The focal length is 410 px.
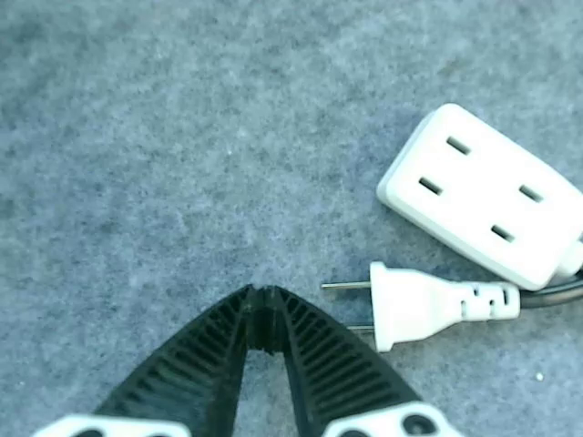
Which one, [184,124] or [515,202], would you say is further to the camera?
[184,124]

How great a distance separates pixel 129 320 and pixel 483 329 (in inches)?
4.14

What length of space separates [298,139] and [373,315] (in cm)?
5.7

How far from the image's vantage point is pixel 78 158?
0.412ft

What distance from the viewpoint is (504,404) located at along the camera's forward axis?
0.392 ft

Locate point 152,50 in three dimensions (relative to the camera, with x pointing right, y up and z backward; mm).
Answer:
(-45, 51, -125)

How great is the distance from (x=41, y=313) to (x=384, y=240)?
10.7 cm

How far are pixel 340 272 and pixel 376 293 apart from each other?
1.6 centimetres

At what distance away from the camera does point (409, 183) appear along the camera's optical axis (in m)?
0.103

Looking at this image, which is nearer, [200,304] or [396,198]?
[396,198]

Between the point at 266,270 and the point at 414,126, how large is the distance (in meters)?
0.061

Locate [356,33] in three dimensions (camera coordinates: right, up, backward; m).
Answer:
(0.016, 0.055, -0.122)

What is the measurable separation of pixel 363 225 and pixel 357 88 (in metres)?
0.040

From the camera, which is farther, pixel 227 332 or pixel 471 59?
pixel 471 59

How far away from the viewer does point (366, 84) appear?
0.399ft

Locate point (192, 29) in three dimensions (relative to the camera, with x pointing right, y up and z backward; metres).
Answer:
(-0.033, 0.057, -0.124)

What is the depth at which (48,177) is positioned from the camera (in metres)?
0.126

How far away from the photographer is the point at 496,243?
0.339ft

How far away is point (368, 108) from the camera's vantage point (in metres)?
0.122

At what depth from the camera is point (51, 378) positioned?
12.6cm

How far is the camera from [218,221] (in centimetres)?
12.4
